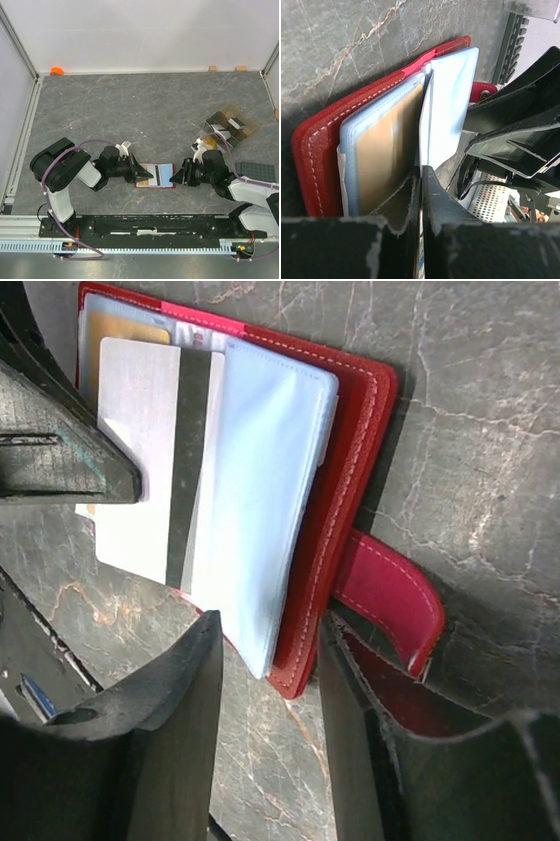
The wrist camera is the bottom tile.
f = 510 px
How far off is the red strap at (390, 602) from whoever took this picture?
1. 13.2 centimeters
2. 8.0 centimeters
1
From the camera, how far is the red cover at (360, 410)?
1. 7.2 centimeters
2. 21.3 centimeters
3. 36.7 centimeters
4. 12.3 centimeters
4
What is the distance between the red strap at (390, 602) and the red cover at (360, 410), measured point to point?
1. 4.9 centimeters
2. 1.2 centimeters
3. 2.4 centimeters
1
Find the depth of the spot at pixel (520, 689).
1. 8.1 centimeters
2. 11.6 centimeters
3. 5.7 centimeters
2
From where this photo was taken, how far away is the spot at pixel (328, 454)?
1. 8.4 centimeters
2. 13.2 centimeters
2
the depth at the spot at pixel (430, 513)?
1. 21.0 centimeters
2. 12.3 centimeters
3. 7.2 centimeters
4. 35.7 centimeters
2
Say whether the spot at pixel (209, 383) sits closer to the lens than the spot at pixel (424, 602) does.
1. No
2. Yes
1
